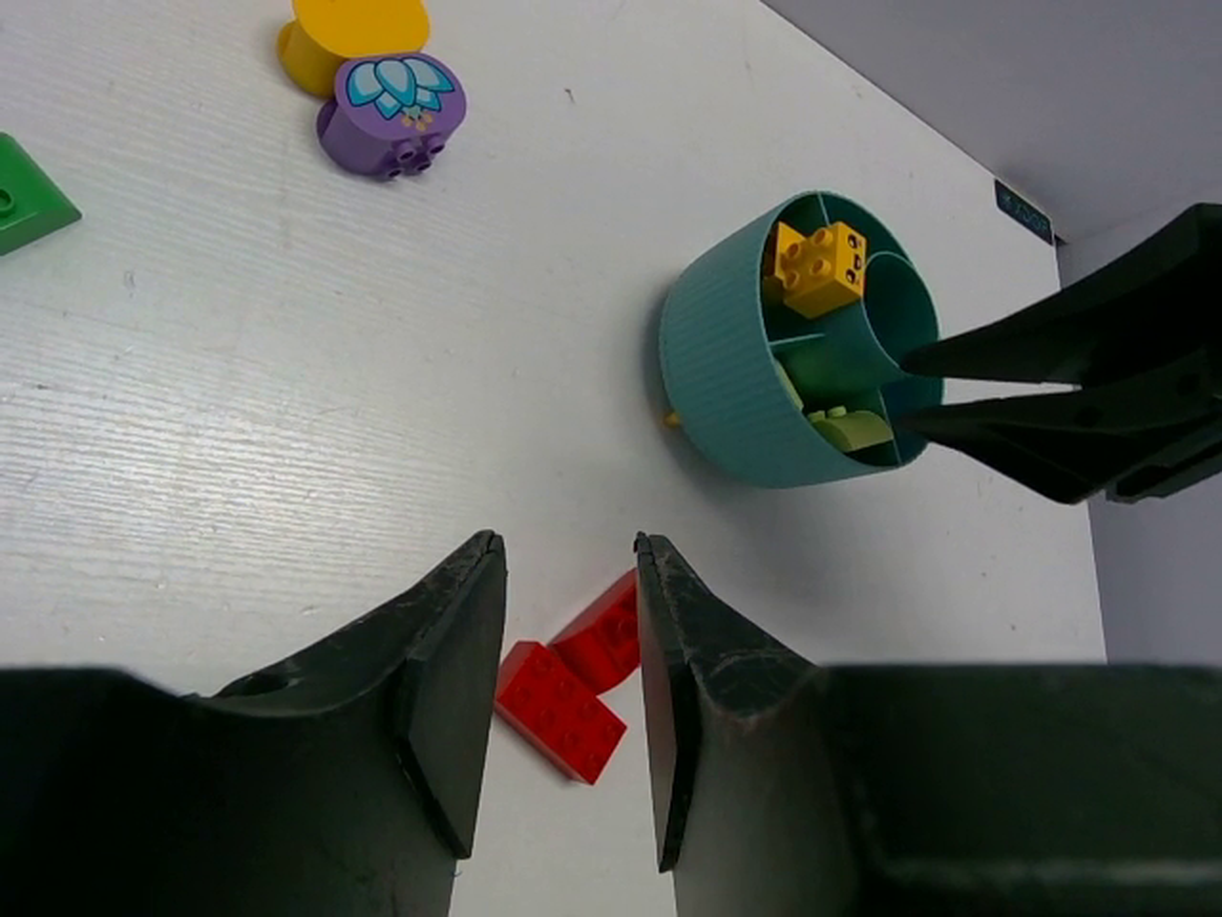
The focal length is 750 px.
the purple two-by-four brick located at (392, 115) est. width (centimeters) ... 6.4
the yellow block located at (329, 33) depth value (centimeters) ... 31.8
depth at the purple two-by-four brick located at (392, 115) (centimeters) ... 32.6
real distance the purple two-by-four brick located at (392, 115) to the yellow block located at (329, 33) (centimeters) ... 4.1
